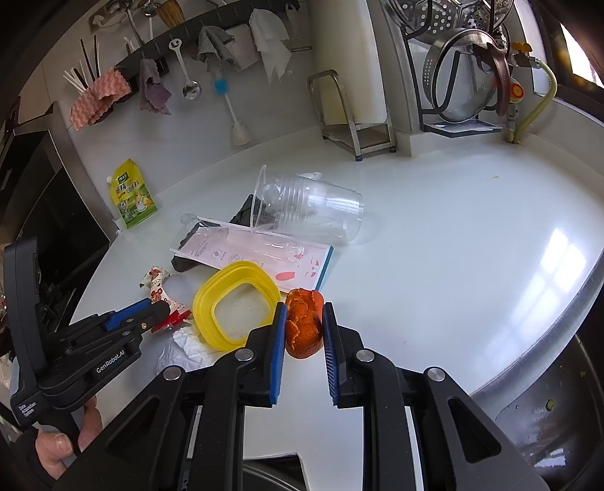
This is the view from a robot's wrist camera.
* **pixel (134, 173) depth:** 0.476 meters
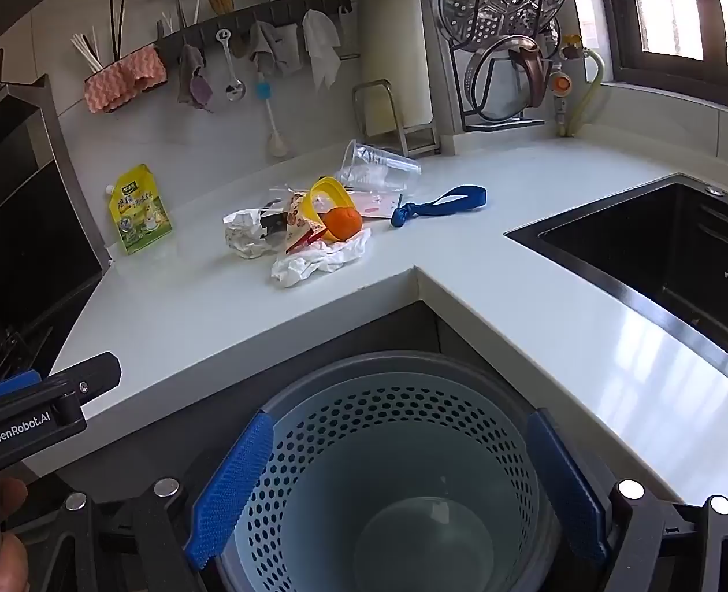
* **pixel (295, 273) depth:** 0.322 meters
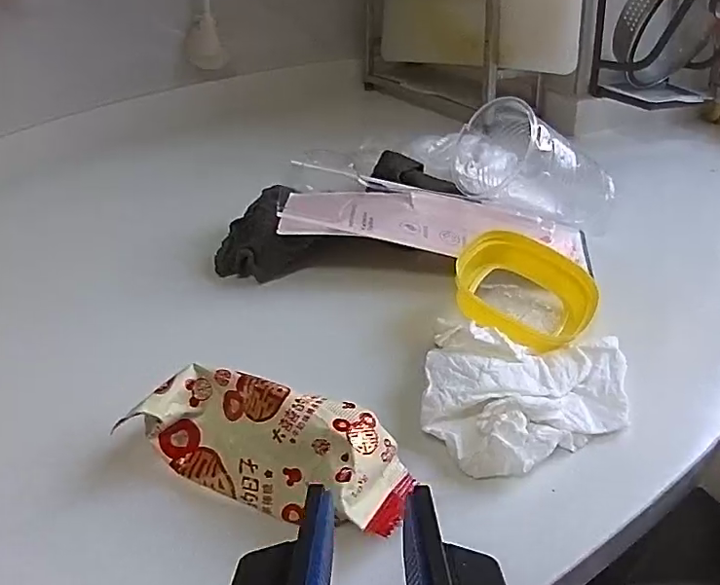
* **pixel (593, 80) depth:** 0.559 meters
